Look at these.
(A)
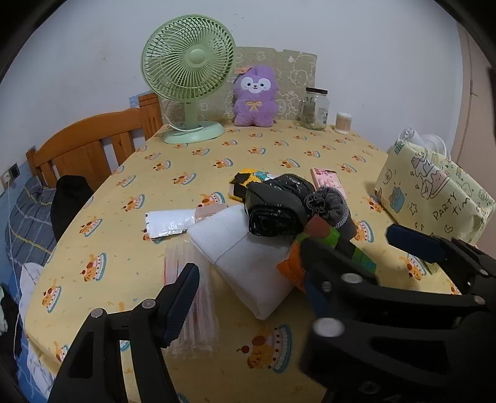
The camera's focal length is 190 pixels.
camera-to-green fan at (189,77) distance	302 millimeters
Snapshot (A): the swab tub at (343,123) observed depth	528 millimeters
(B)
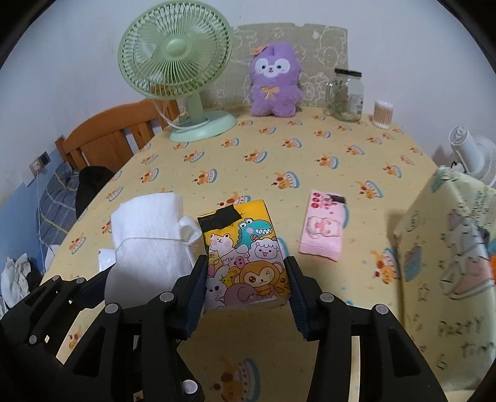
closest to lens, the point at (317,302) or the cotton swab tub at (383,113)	the point at (317,302)
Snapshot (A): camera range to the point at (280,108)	606 millimeters
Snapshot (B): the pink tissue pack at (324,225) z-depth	177 millimeters
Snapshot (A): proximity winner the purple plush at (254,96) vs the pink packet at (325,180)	the pink packet
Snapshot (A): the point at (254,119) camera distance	525 millimeters
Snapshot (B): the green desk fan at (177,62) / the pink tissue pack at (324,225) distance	343 millimeters
